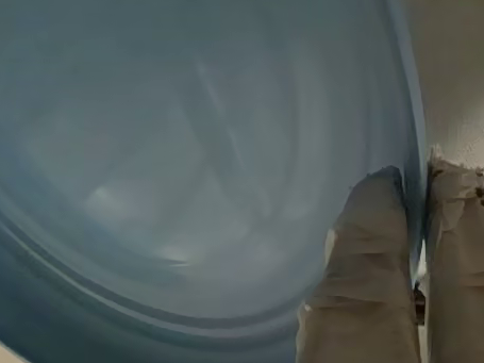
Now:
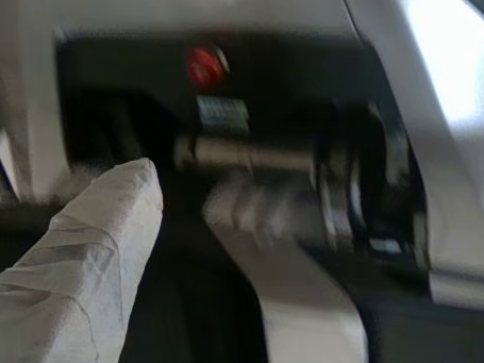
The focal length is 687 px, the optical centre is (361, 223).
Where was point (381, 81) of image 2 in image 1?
out of view
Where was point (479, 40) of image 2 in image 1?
out of view
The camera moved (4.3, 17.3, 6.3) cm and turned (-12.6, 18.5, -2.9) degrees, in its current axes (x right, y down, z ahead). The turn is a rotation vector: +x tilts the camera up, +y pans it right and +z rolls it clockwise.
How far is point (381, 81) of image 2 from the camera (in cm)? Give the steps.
Match in image 1: out of view, so can't triangulate
Estimated depth ≈ 46.5 cm
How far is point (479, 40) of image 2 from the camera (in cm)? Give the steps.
Match in image 1: out of view, so can't triangulate
Estimated depth ≈ 43.6 cm
